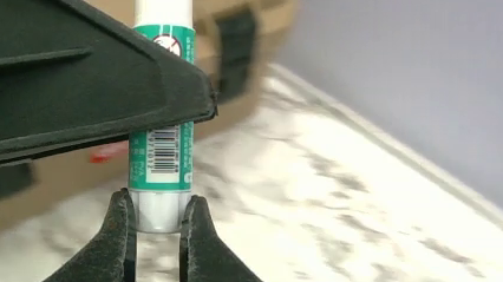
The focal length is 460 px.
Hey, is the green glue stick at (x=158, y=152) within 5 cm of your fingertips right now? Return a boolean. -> true
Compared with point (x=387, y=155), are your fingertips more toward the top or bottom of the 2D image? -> bottom
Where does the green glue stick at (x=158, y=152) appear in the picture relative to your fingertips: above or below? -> above
